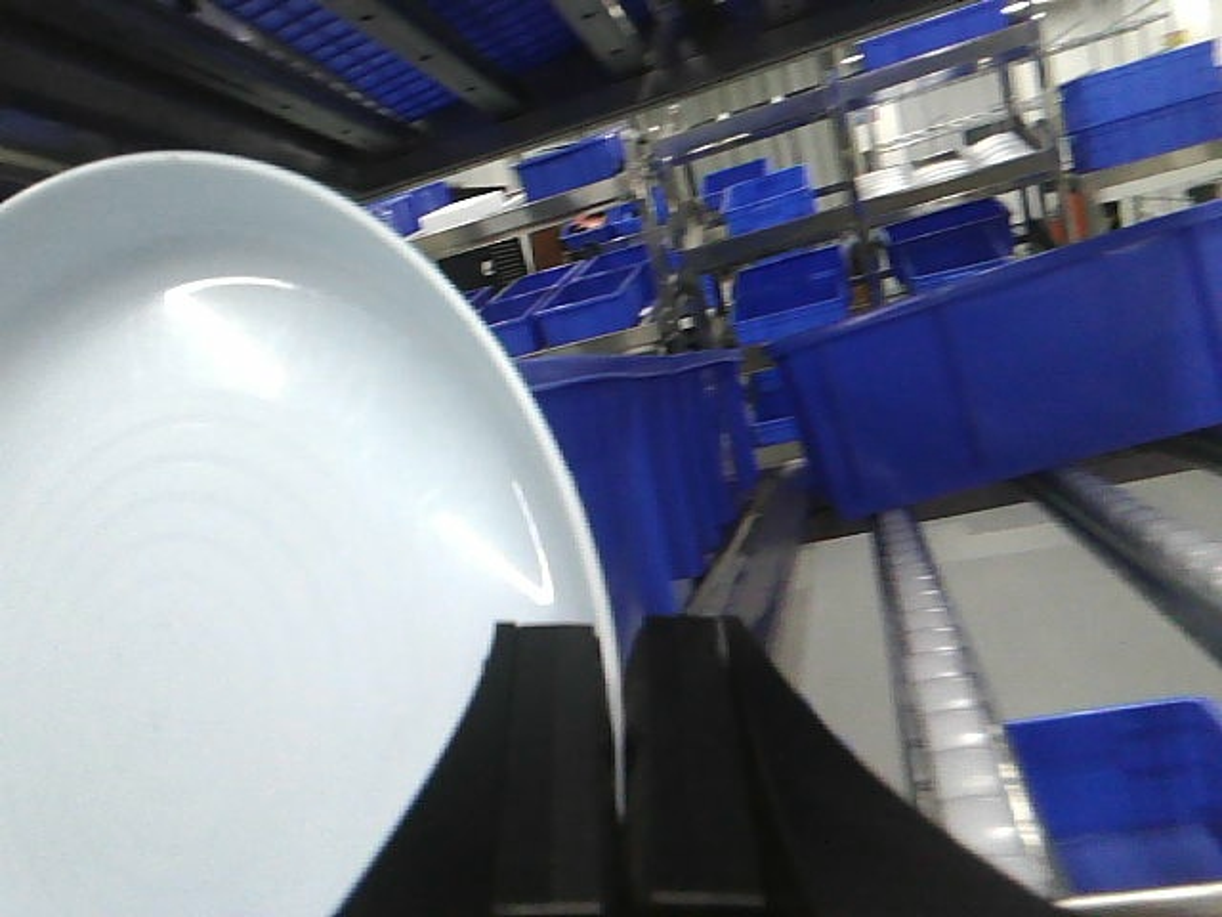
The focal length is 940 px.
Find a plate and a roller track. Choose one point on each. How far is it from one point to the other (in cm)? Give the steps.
Plate: pixel (249, 574), depth: about 16.5 cm
Roller track: pixel (936, 650), depth: about 48.1 cm
Difference in the image plane: about 24.4 cm
Depth difference = 48.1 - 16.5 = 31.6 cm
Distance = sqrt(difference in the image plane^2 + depth difference^2) = sqrt(24.4^2 + 31.6^2) = 39.9 cm
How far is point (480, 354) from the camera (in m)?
0.16
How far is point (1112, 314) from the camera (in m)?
0.77
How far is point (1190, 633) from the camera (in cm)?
49.2
